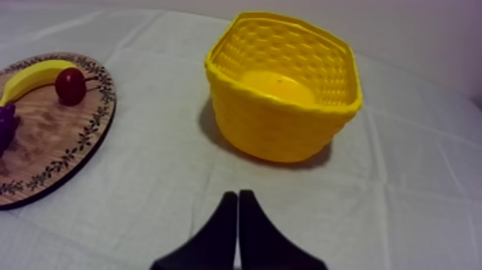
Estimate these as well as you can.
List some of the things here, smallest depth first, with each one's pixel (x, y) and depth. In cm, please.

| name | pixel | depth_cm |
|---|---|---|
| round wooden board | [52, 140] | 29.1 |
| red cherry | [70, 85] | 32.1 |
| yellow banana | [43, 72] | 33.7 |
| yellow plastic basket | [282, 87] | 45.1 |

